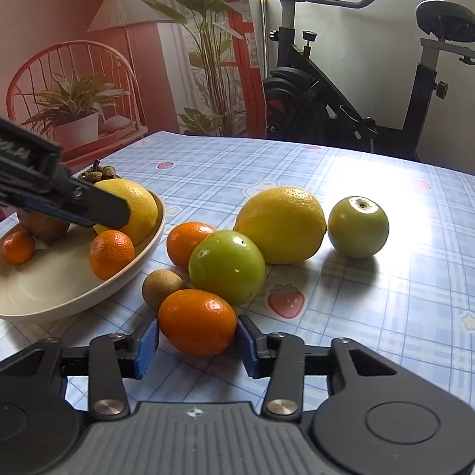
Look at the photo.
**Question:** For a person facing the camera, which one is on their left, the tangerine near (197, 321) or the green apple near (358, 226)?
(A) the green apple (B) the tangerine
**Answer:** A

**Question:** If you average the pixel positions of the lemon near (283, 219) and the green apple, is the result to the left or right of the green apple?
(A) left (B) right
**Answer:** A

**Question:** If a visual-servo error is the lemon's pixel position minus the tangerine near (197, 321)'s, does the x part of that error point right or left?
(A) left (B) right
**Answer:** B

**Question:** If you crop this photo a little at a time from the top edge, which of the tangerine near (197, 321) or the green apple gets cut off first?
(A) the green apple (B) the tangerine
**Answer:** A

